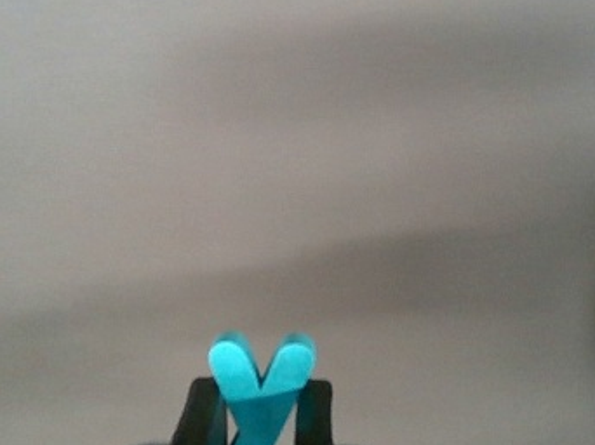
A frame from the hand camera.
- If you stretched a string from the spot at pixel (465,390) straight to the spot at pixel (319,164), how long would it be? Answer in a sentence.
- The straight-line distance between the spot at pixel (465,390) and the spot at pixel (319,164) is 11.1 cm.
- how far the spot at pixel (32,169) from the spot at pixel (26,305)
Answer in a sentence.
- The segment joining the spot at pixel (32,169) and the spot at pixel (26,305) has a length of 5.2 cm.
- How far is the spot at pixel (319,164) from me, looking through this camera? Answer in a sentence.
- The picture puts the spot at pixel (319,164) at a depth of 23.8 cm.
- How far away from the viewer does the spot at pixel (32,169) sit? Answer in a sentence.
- From where the picture was taken, the spot at pixel (32,169) is about 23.4 cm away.
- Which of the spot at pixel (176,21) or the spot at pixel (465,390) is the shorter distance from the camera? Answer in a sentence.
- Weighing the spot at pixel (176,21) against the spot at pixel (465,390) for camera distance, the nearer is the spot at pixel (176,21).
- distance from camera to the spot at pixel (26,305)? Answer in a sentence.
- The camera is separated from the spot at pixel (26,305) by 25.1 cm.
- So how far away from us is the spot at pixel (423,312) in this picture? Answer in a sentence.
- From where the picture was taken, the spot at pixel (423,312) is about 26.0 cm away.
